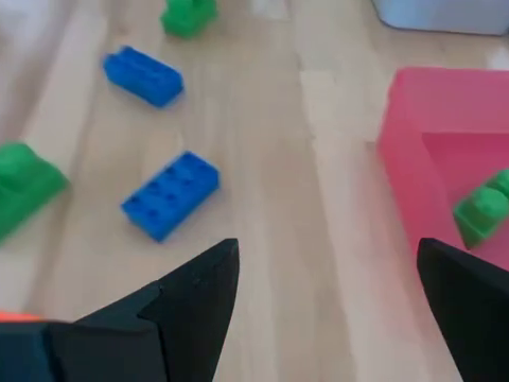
**Question:** If the small green two-stud block at column 189, row 19 stays put, does the blue block at column 164, row 201 need a nudge closer to the camera or farther from the camera to meet it?
**Answer:** farther

**Question:** gripper left of the blue block at column 164, row 201?
**Answer:** no

**Question:** Tell me if the fingertips are on the left or right side of the pink tray at column 476, row 122 as seen in the image.
**Answer:** left

**Question:** Looking at the picture, would you say the pink tray at column 476, row 122 is left or right of the small green two-stud block at column 189, row 19?
**Answer:** right

**Question:** As seen in the frame, should the small green two-stud block at column 189, row 19 be carried up or down to reach the pink tray at column 476, row 122?
**Answer:** down

